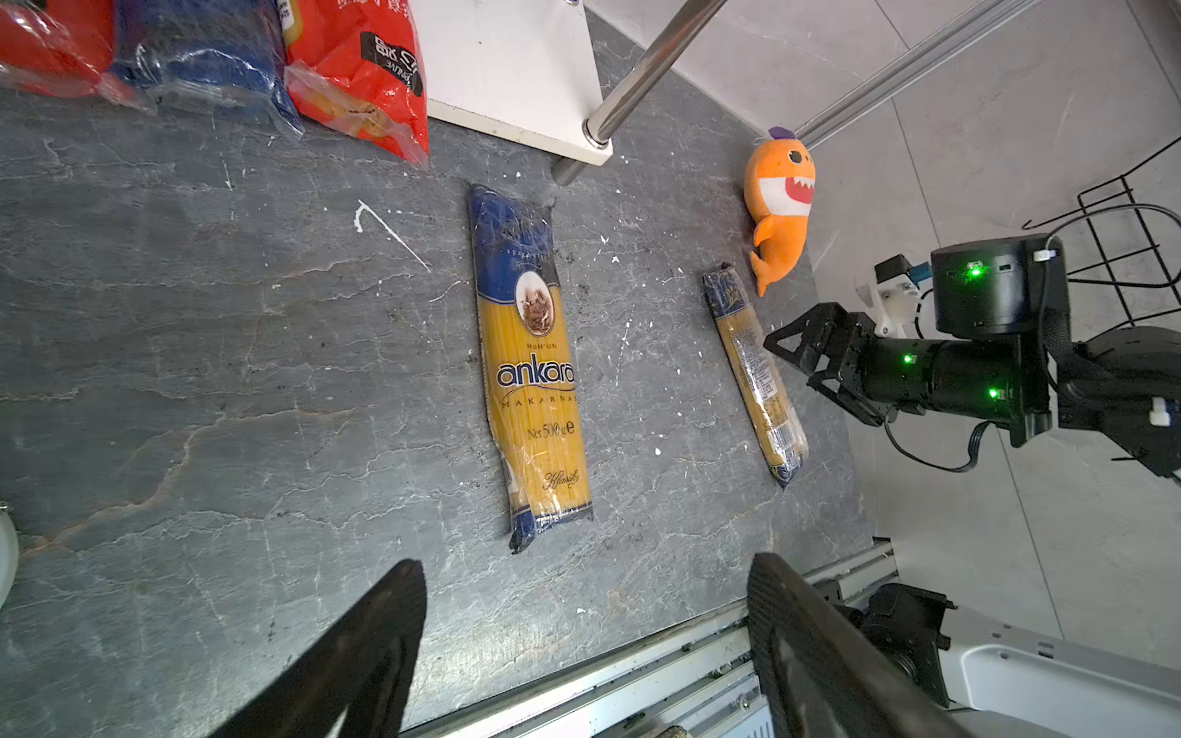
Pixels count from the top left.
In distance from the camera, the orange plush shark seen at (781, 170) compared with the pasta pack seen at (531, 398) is farther.
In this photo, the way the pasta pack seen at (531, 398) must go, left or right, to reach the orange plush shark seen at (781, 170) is right.
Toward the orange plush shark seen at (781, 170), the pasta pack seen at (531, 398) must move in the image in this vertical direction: up.
